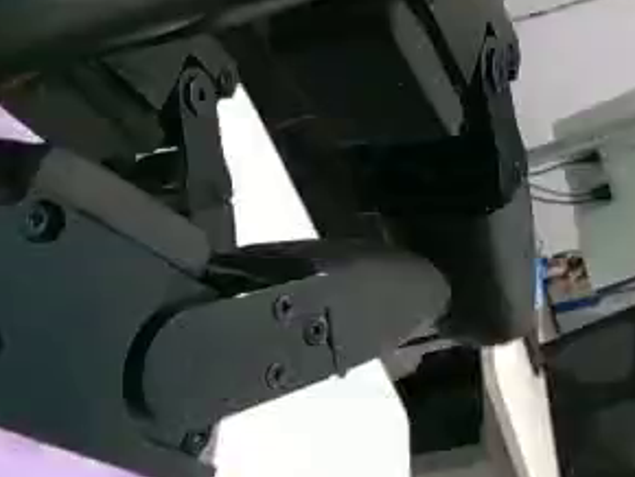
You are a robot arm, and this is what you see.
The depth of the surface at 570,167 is 5.4 ft.
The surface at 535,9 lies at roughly 7.3 ft from the camera.
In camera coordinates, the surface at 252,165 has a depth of 2.1 ft.
